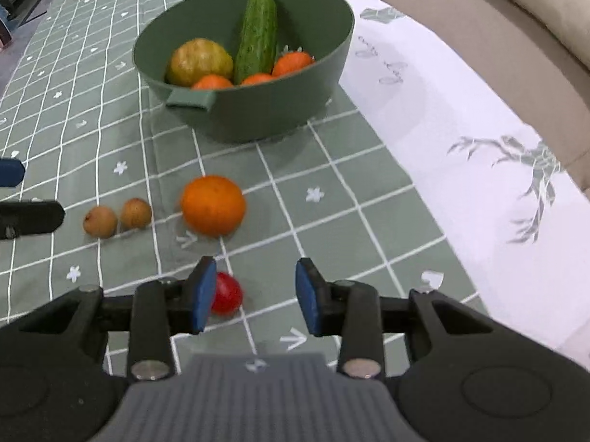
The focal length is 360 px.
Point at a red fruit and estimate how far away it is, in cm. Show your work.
Pixel: (227, 300)
Opposite edges: (224, 317), (232, 275)
Size in the image = sqrt((232 - 224)^2 + (317 - 275)^2) = 43 px
Real size ≈ 2.6 cm
Depth = focal length * real size / size in the image = 360 * 2.6 / 43 = 21.8 cm
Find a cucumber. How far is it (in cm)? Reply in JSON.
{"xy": [259, 35], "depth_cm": 32.0}
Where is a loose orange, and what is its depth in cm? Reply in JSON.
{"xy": [213, 206], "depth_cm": 23.4}
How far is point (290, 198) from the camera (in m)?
0.265
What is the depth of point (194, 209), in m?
0.237
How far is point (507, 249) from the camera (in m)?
0.207
